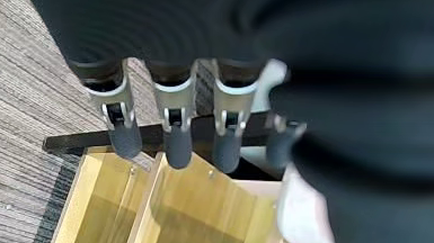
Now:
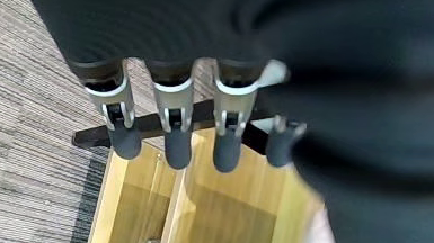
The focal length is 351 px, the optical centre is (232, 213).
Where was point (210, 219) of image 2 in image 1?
[176, 239]
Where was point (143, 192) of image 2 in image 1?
[112, 206]
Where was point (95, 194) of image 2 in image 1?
[61, 202]
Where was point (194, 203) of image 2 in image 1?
[159, 223]
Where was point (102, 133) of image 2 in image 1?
[75, 141]
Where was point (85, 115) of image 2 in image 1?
[59, 121]
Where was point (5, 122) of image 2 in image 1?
out of view
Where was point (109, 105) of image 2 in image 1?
on the gripper
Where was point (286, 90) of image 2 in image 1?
on the gripper
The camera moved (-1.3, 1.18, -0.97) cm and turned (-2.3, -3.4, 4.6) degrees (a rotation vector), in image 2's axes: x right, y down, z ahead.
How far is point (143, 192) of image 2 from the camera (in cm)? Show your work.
Same point in image 1: (112, 206)
Lens distortion: small
Corrected for the turn = (112, 206) rotated by (2.3, 3.4, -4.6) degrees = (134, 201)
Shift in x = 134 - 143 = -9 px, too small to triangulate
Depth by eye ≈ 62.0 cm
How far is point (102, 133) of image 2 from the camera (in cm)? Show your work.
Same point in image 1: (75, 141)
Lens distortion: small
Corrected for the turn = (75, 141) rotated by (2.3, 3.4, -4.6) degrees = (93, 140)
Shift in x = 93 - 102 = -9 px, too small to triangulate
Depth by eye ≈ 56.1 cm
